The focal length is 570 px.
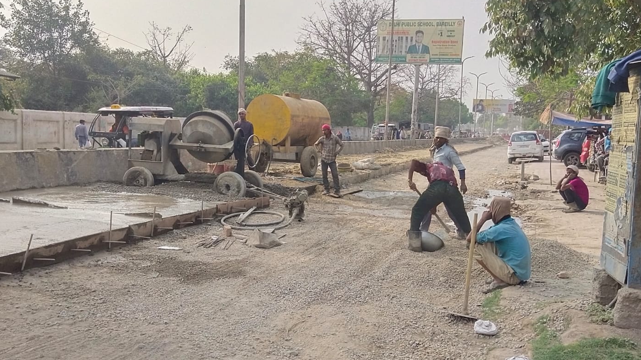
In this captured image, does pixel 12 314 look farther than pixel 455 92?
No

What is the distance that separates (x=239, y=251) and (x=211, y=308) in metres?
2.23

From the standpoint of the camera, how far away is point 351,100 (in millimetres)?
45266

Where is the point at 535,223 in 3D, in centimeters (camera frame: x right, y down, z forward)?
(398, 81, 1065)

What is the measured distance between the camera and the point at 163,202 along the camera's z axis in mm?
9758

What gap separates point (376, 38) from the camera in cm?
4384

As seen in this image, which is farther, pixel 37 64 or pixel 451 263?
pixel 37 64

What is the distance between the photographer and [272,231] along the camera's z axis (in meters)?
8.35

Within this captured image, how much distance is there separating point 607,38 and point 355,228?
4868 millimetres

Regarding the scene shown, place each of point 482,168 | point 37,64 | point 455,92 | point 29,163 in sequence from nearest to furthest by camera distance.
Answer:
point 29,163 → point 482,168 → point 37,64 → point 455,92

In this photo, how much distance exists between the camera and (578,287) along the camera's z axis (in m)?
5.78

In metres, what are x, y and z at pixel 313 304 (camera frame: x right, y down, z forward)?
(-0.07, 1.13, 5.22)

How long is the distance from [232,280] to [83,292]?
1421mm

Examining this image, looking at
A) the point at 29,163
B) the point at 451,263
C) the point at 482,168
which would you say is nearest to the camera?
the point at 451,263

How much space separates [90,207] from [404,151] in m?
30.0

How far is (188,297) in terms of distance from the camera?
17.0 feet

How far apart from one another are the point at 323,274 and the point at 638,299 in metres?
3.09

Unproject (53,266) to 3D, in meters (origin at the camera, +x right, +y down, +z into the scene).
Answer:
(-2.74, 0.89, 5.85)

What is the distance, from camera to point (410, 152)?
117 feet

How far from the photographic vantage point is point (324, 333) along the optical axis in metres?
4.53

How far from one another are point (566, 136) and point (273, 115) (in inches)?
582

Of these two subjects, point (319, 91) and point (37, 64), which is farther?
point (319, 91)

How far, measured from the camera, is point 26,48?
33619 mm
